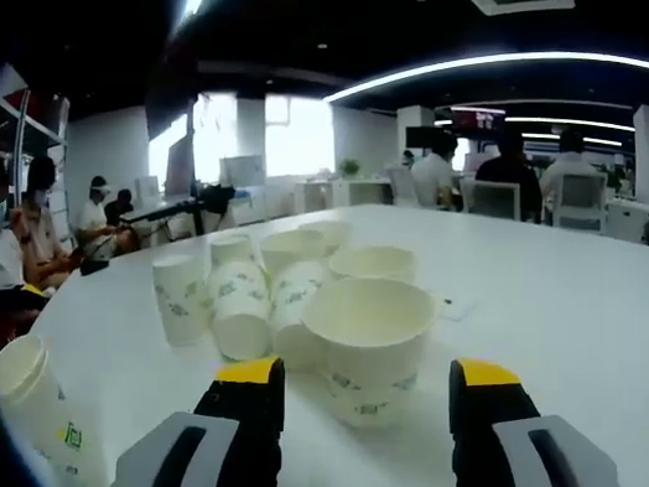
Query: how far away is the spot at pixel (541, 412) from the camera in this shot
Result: 0.10 m
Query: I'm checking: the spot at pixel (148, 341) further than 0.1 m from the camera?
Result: yes
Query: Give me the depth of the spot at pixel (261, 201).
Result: 4.91 m
